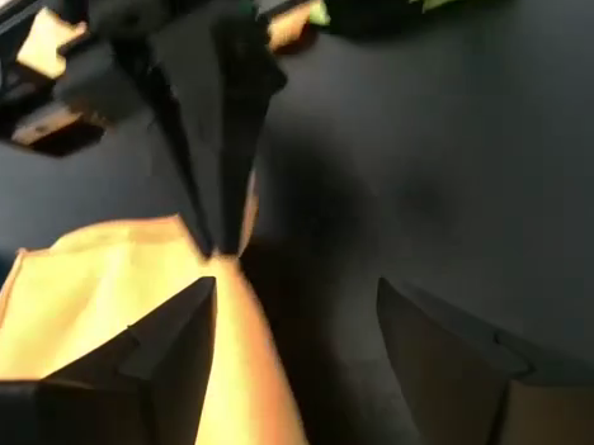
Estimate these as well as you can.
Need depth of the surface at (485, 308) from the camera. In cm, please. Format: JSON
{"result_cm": 16}
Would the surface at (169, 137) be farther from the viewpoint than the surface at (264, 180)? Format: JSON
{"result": false}
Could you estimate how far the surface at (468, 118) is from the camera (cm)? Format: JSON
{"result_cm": 20}
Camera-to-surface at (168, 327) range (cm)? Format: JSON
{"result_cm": 7}
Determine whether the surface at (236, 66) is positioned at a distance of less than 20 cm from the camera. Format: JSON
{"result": true}
